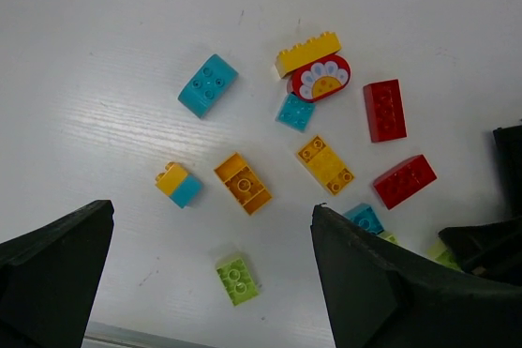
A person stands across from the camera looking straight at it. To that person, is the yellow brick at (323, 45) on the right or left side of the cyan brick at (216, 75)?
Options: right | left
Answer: left
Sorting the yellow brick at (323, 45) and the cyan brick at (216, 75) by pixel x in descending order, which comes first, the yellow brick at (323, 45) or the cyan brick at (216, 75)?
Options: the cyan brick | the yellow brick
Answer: the yellow brick
